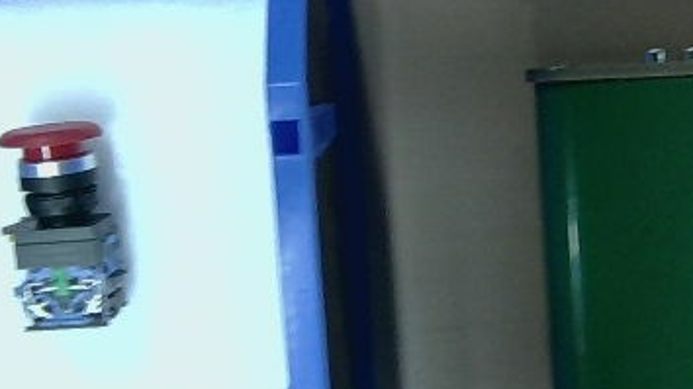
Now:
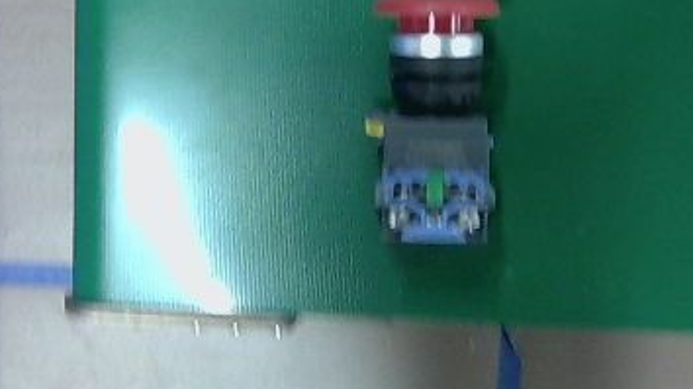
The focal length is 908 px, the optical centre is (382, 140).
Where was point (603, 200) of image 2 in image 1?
out of view
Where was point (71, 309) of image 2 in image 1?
out of view
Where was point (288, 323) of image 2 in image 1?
out of view
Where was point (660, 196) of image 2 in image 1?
out of view
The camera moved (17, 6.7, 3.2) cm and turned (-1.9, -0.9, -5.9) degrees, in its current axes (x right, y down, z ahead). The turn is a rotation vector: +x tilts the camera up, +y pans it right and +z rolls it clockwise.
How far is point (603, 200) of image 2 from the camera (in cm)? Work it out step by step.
Match in image 1: out of view, so can't triangulate
Depth ≈ 31.1 cm
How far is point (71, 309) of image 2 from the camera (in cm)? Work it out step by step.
Match in image 1: out of view, so can't triangulate
Depth ≈ 31.8 cm
